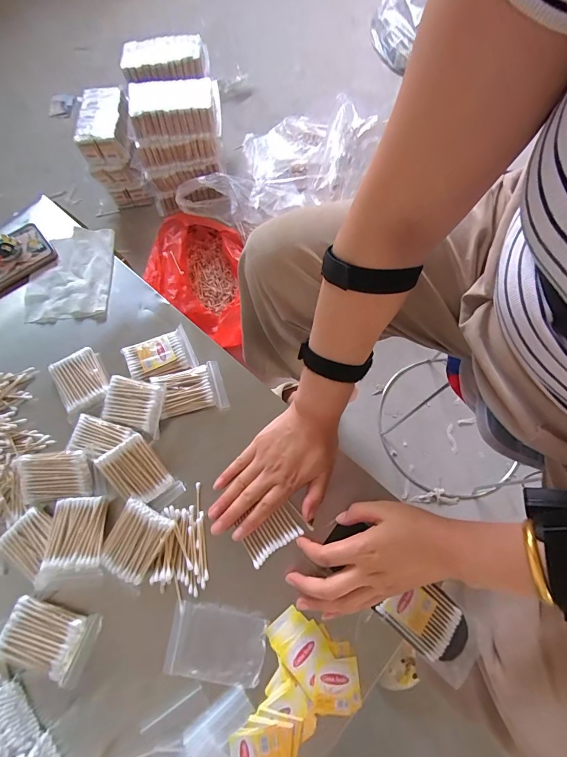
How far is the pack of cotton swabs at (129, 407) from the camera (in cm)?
44.1
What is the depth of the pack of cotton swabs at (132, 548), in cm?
39.3
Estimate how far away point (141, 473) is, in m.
0.41
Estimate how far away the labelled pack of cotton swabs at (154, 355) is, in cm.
47.5
